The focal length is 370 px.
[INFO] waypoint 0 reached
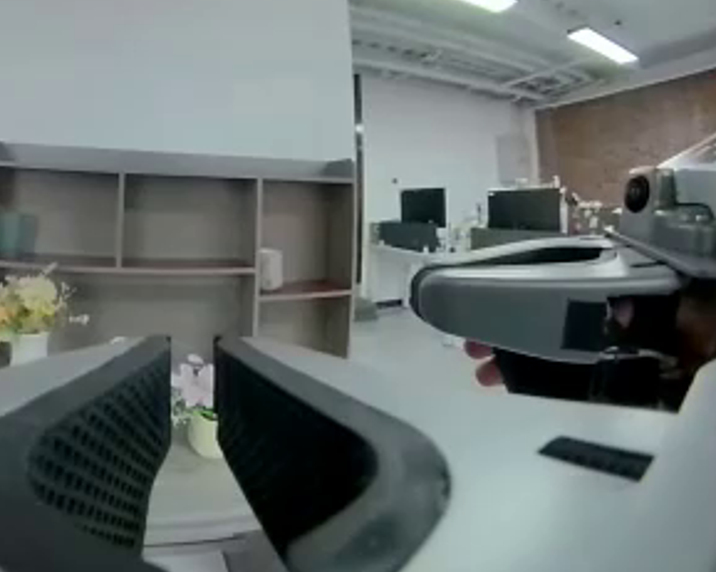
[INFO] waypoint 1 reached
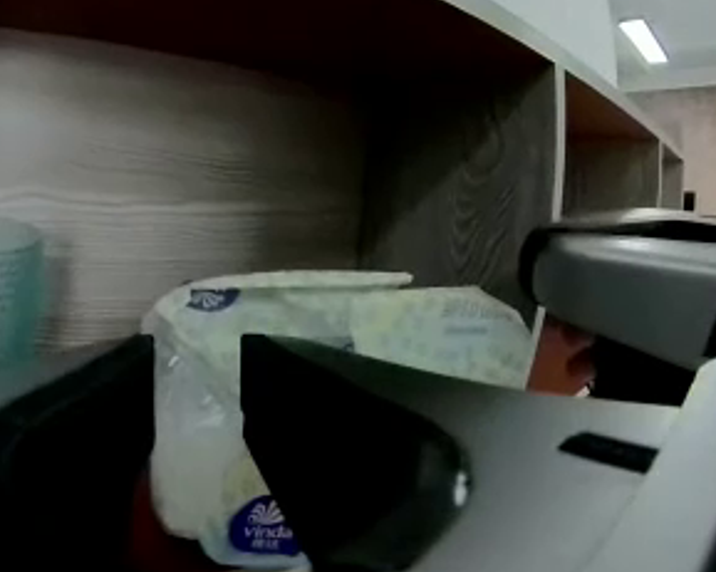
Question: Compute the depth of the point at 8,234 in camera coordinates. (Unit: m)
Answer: Around 0.122 m.

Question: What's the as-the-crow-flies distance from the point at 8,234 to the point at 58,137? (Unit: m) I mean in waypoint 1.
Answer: Around 0.060 m.

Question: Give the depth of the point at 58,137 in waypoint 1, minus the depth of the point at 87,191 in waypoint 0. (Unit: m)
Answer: -0.563 m.

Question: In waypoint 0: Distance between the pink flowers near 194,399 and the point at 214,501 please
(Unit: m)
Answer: Around 0.178 m.

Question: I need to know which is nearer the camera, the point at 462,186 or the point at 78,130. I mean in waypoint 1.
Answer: The point at 78,130.

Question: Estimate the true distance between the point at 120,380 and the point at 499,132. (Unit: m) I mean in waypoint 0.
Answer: Around 5.897 m.

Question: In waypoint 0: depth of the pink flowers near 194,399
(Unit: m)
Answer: Around 0.659 m.

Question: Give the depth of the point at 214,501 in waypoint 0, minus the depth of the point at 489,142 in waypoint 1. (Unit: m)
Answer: 0.398 m.

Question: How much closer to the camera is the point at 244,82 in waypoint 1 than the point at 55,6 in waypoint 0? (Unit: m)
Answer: 0.327 m.

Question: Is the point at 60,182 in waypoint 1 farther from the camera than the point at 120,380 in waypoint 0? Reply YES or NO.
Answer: YES.

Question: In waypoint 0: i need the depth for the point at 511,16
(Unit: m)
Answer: Around 3.043 m.

